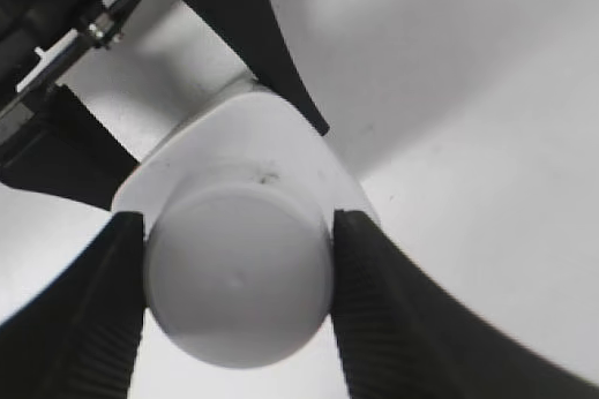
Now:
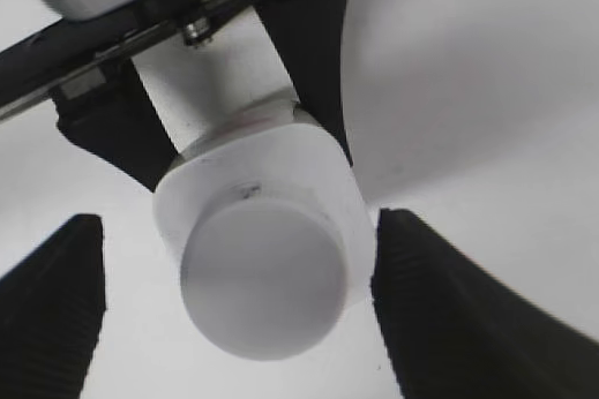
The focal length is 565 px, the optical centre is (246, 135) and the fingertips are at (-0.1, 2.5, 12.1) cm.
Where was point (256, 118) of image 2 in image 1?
[209, 103]
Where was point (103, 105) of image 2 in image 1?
[31, 139]
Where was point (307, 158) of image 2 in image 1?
[259, 132]
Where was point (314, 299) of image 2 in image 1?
[292, 293]
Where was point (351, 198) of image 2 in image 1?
[324, 163]
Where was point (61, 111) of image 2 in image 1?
out of view
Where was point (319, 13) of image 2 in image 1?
out of view
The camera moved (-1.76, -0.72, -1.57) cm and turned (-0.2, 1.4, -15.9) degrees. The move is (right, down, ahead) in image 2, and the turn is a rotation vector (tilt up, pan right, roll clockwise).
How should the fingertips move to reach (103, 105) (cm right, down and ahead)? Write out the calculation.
In image 1: (31, 139)
Lens distortion: small
Corrected for the turn = (31, 139) rotated by (0.2, -1.4, 15.9) degrees = (23, 76)
Parallax in x = 23 - 103 = -80 px
Pixels from centre = 23 - 246 = -223 px
Depth = (focal length × move right - pixels from centre × move ahead) / parallax = (565 × (-1.76) - (-223) × (-1.57)) / (-80) = (-994.4 - 350.11) / (-80) = -1344.51 / (-80) = 16.8 cm
Right of the camera = (x - centre x) × depth / focal length = (103 - 246) × 16.8 / 565 = -4.3 cm
Down from the camera = (y - centre y) × depth / focal length = (105 - 135) × 16.8 / 565 = -0.9 cm
From the fingertips = (right, down, depth) - fingertips = (-4.3, -0.9, 16.8) - (-0.1, 2.5, 12.1) = (-4.2, -3.4, 4.7) cm
Would closing now pinch that exact spot? no
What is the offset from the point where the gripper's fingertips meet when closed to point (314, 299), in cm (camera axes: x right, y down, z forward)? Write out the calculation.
In image 1: (292, 293)
Lens distortion: small
Corrected for the turn = (292, 293) rotated by (0.2, -1.4, 15.9) degrees = (234, 295)
Parallax in x = 234 - 314 = -80 px
Pixels from centre = 234 - 246 = -12 px
Depth = (focal length × move right - pixels from centre × move ahead) / parallax = (565 × (-1.76) - (-12) × (-1.57)) / (-80) = (-994.4 - 18.84) / (-80) = -1013.24 / (-80) = 12.7 cm
Right of the camera = (x - centre x) × depth / focal length = (314 - 246) × 12.7 / 565 = 1.5 cm
Down from the camera = (y - centre y) × depth / focal length = (299 - 135) × 12.7 / 565 = 3.7 cm
From the fingertips = (right, down, depth) - fingertips = (1.5, 3.7, 12.7) - (-0.1, 2.5, 12.1) = (1.6, 1.2, 0.6) cm
Would closing now pinch that exact spot? maybe
